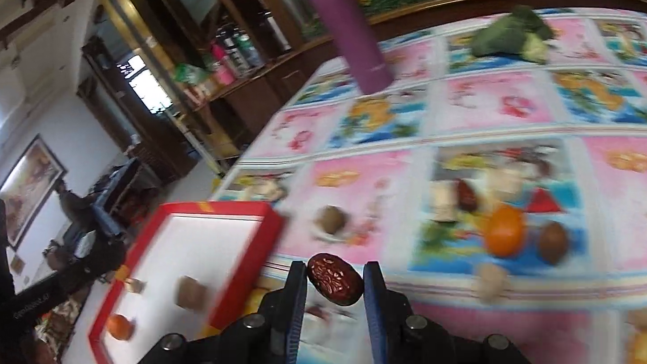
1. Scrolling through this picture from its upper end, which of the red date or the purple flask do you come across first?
the purple flask
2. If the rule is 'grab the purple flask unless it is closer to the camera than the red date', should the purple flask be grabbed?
yes
